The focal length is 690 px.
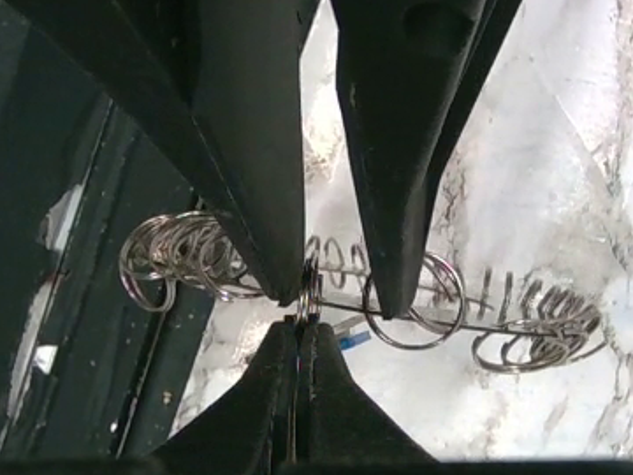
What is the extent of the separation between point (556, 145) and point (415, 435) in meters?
0.16

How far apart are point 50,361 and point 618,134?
1.060ft

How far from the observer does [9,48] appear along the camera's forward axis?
395mm

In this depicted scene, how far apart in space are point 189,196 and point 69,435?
149mm

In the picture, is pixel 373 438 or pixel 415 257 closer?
pixel 373 438

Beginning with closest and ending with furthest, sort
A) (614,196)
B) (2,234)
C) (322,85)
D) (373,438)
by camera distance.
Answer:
(373,438) → (614,196) → (322,85) → (2,234)

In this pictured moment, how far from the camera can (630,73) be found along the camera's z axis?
13.09 inches

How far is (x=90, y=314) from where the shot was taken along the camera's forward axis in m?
0.38

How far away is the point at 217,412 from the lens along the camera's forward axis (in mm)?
96

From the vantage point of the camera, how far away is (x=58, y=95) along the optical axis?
15.28 inches

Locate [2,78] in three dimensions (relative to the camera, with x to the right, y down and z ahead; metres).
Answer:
(-0.178, -0.091, 0.396)

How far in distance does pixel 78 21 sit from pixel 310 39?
0.949 ft

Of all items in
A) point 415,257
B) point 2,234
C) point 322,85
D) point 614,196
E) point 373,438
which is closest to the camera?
point 373,438

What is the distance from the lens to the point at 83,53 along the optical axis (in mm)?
94

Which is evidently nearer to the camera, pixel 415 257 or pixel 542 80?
pixel 415 257

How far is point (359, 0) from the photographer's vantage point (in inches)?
2.99

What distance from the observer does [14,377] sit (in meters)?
0.39

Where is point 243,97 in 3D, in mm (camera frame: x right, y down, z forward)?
(-12, -23, 117)

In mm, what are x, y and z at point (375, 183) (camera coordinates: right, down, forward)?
(9, -8, 108)

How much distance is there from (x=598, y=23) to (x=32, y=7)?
0.31 m

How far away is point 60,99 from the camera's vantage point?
1.272 feet

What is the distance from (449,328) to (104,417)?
0.19m

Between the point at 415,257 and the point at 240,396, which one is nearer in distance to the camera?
the point at 240,396
